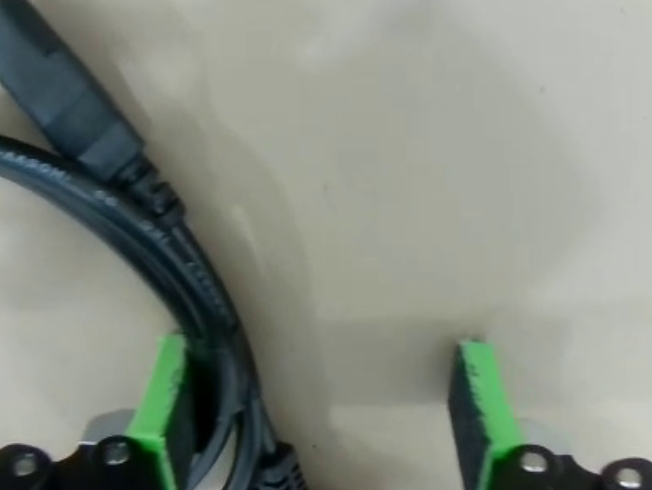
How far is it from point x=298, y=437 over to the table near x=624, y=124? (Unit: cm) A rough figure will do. 12 centimeters
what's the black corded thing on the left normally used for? it's normally used to carry electricity to a device.
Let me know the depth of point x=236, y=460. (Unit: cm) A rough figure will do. 15 centimeters
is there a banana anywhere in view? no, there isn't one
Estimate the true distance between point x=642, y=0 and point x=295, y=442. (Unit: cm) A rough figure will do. 14 centimeters
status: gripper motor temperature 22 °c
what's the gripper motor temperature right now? the gripper motor is at 22 °c.
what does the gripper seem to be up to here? picking up a cable
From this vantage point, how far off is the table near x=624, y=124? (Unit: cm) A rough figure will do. 13 centimeters
